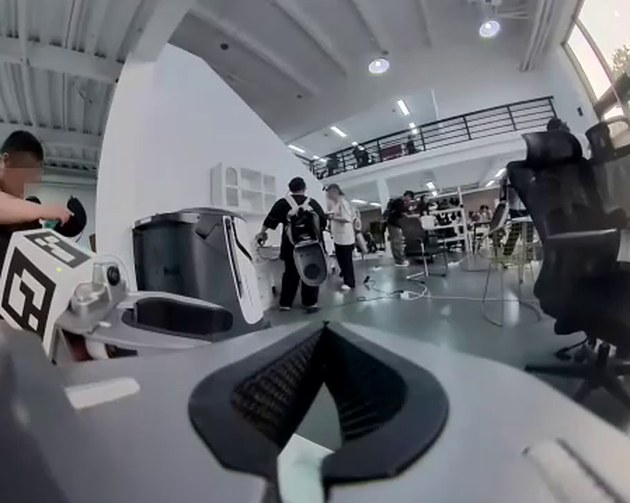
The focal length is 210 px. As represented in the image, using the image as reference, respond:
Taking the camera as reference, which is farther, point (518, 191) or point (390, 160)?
point (390, 160)

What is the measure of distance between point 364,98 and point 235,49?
13.195ft

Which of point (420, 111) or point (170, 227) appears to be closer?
point (170, 227)

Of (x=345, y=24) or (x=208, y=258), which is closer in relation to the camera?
(x=208, y=258)

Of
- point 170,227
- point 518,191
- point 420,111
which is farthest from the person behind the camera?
point 420,111

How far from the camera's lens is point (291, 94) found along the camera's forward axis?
18.838 ft

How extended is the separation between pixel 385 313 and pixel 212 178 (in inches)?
103.47

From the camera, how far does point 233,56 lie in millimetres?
3977

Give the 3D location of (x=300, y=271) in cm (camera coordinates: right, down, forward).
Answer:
(-14.7, 20.7, 222.9)

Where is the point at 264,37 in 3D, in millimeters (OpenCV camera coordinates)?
(-1397, -5338, 3666)

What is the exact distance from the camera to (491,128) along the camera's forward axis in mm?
3591

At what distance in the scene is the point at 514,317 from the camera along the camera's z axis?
4.214 ft

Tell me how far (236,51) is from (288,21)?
1538mm

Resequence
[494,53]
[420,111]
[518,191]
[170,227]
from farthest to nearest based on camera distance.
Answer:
[420,111] > [494,53] > [170,227] > [518,191]

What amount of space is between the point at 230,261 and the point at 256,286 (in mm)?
349

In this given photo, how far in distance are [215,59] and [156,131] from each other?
428.3 centimetres

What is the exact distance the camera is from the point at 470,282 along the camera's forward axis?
243.3 centimetres

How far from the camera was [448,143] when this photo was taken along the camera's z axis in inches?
173.00

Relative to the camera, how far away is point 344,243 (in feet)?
10.526

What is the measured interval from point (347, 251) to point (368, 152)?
4188 millimetres

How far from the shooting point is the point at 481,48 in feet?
9.872

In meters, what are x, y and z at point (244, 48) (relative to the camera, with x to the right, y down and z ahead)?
(-1.900, -5.052, 3.772)

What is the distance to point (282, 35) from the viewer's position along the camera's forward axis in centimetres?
369.3
